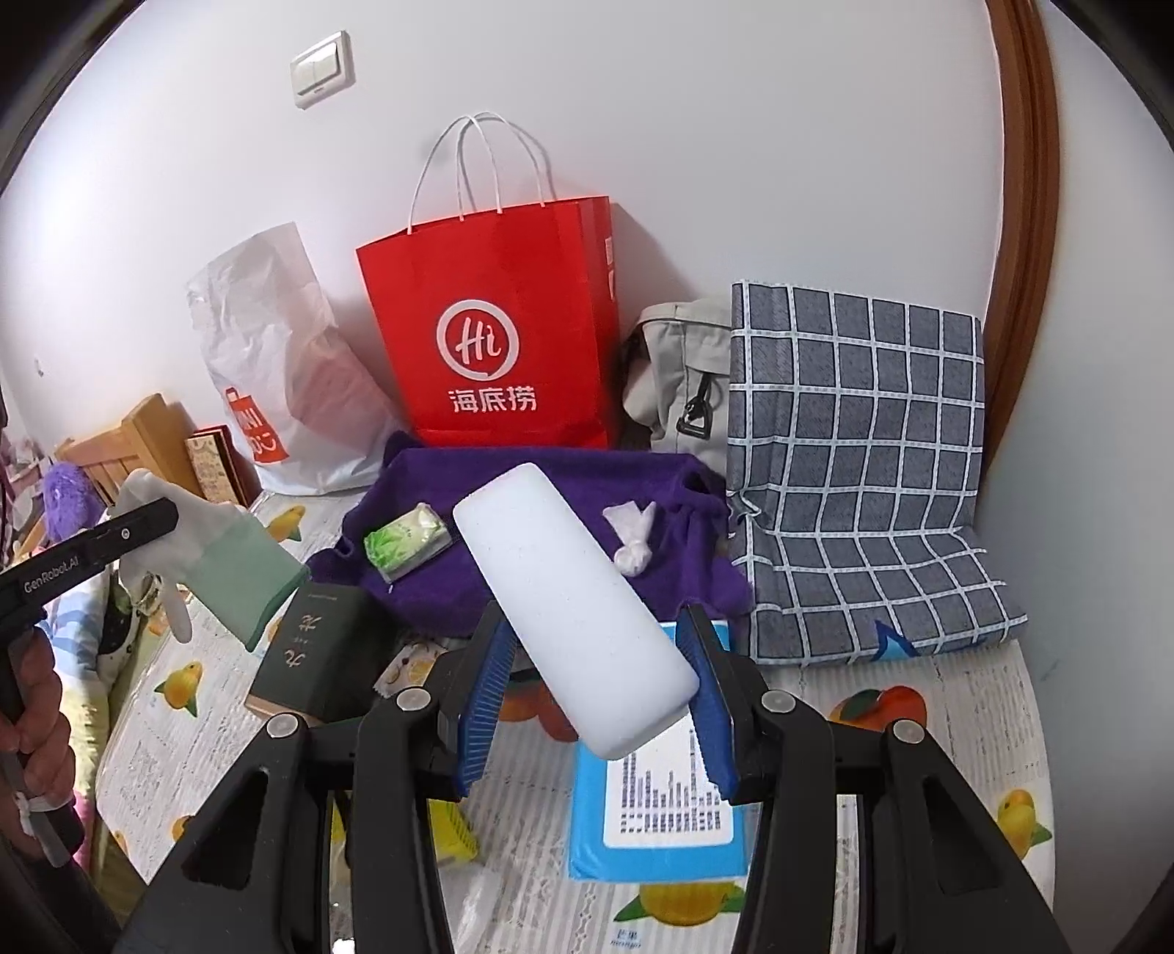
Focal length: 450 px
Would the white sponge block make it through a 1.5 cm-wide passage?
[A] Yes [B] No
B
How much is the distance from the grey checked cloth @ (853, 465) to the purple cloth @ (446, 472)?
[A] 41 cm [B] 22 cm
A
